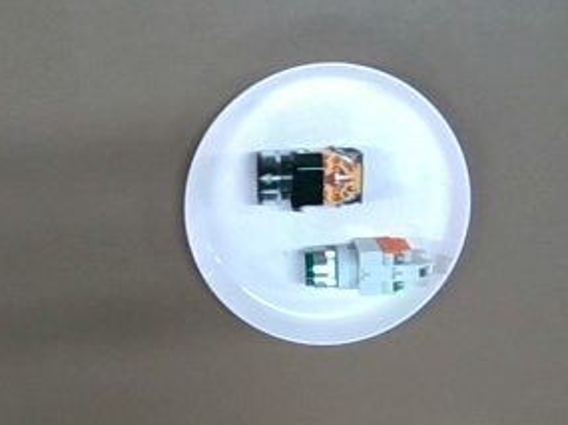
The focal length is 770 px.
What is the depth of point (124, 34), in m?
0.480
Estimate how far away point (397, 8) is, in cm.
47.5
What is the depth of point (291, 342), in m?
0.548
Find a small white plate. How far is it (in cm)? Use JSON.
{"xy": [246, 244], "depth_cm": 52.2}
